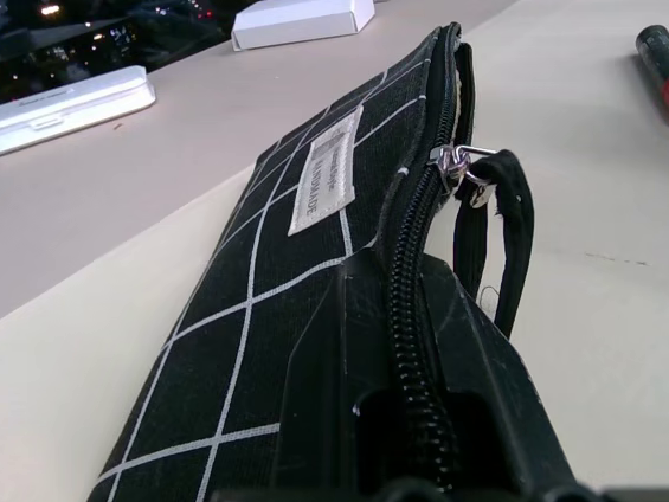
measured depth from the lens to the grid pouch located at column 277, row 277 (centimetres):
14.1
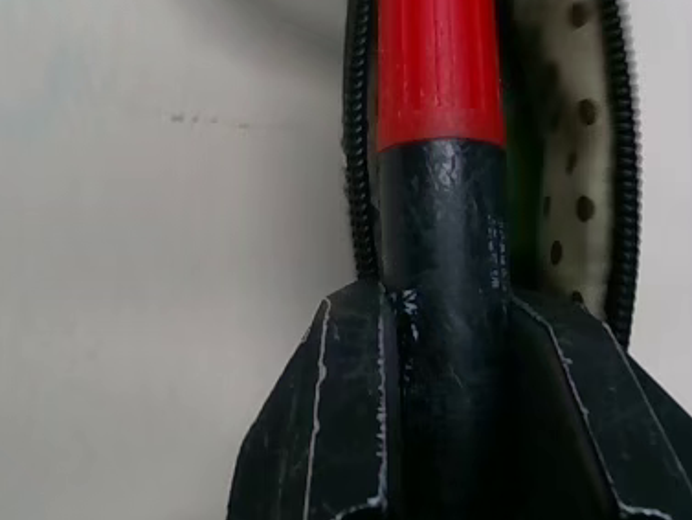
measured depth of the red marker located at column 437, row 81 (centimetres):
9.8
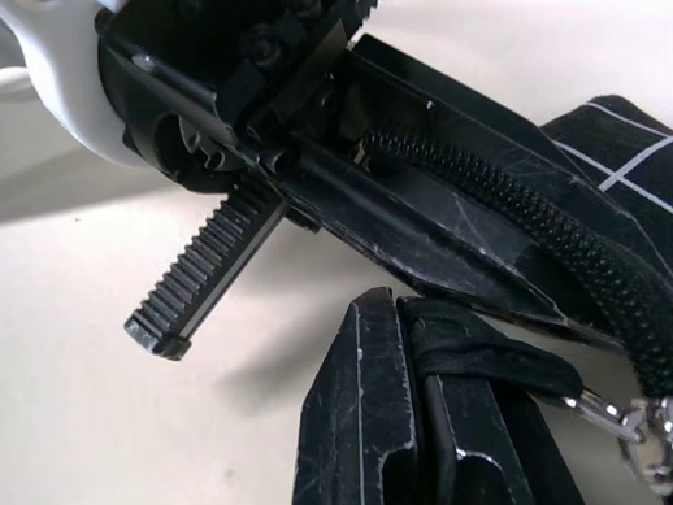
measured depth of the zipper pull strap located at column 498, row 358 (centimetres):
6.9
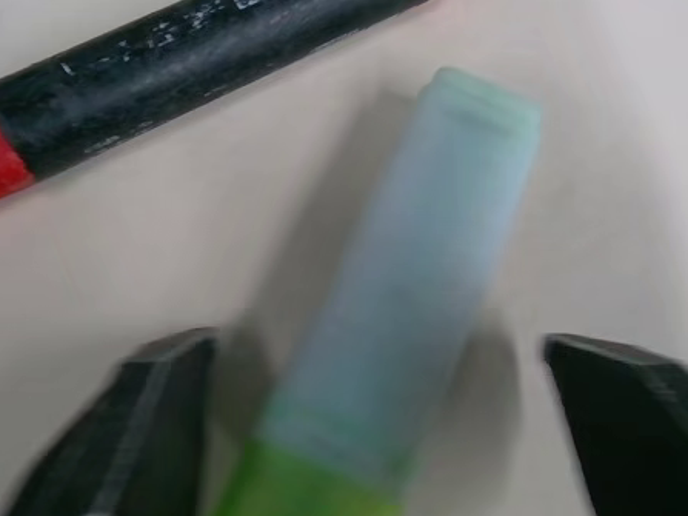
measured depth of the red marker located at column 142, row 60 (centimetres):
10.8
